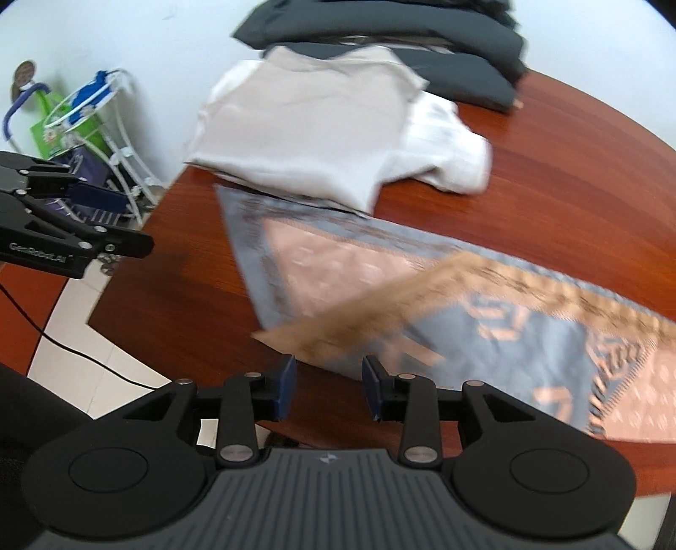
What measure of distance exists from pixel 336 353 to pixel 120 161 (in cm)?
125.5

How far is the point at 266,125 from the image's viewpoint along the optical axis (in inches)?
10.37

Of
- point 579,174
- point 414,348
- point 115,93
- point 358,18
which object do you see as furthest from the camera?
point 115,93

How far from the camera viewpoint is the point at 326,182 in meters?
0.26

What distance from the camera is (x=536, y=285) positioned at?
9.34 inches

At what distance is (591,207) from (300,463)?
40.3 centimetres

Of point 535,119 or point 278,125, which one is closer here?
point 278,125

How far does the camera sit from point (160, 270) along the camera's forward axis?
281 mm

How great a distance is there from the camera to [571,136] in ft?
1.09

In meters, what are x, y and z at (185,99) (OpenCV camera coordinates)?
(-0.515, -0.663, 0.865)

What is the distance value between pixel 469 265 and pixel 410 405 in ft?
0.67

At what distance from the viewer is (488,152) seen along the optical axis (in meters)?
0.32

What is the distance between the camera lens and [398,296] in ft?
0.81

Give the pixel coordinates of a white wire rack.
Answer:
(123,140)

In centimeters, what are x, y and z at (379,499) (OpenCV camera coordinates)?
(0.8, 3.6, 4.5)

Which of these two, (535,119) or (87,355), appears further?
(87,355)

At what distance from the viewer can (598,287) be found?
229mm

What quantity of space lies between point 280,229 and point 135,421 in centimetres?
24.0
